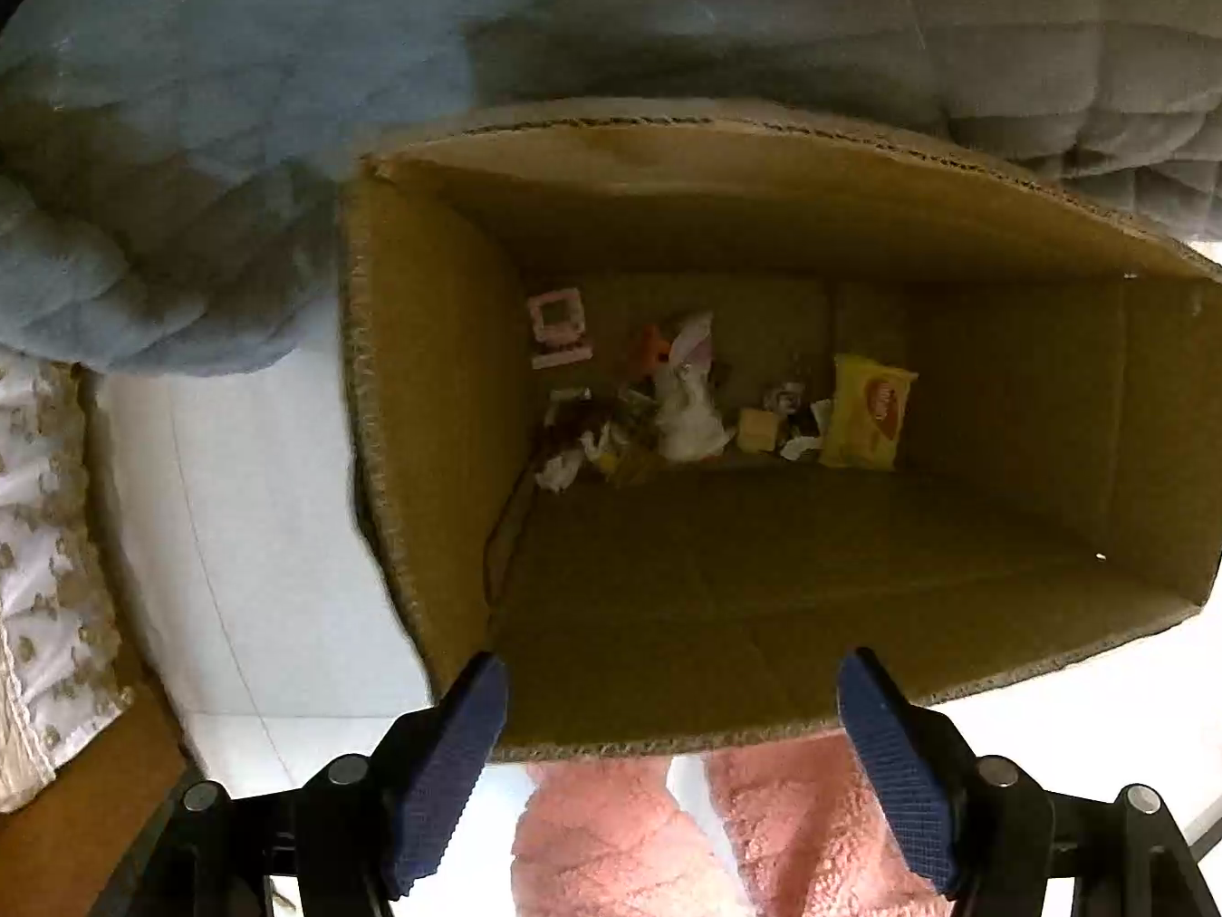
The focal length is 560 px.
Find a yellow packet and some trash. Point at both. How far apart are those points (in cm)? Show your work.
Yellow packet: at (871, 414), depth ≈ 51.3 cm
Trash: at (690, 405), depth ≈ 48.0 cm
Offset across the image ≈ 17.8 cm
Depth offset = 51.3 - 48.0 = 3.3 cm
Total distance = sqrt(offset across the image^2 + depth offset^2) = sqrt(17.8^2 + 3.3^2) = 18.1 cm
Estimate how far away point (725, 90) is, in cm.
14.0
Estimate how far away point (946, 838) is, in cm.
6.0
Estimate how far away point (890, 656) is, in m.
0.200
